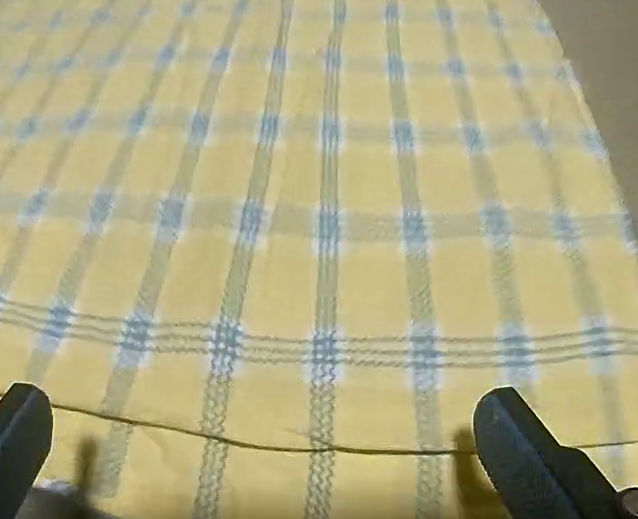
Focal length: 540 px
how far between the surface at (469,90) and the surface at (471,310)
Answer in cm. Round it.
Roughly 11 cm.
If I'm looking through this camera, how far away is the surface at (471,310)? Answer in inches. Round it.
It's about 6 in away.
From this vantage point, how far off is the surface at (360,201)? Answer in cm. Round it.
Somewhere near 18 cm.
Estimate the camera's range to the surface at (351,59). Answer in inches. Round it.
The depth is 9 in.
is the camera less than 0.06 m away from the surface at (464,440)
no
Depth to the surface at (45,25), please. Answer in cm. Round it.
Approximately 26 cm.
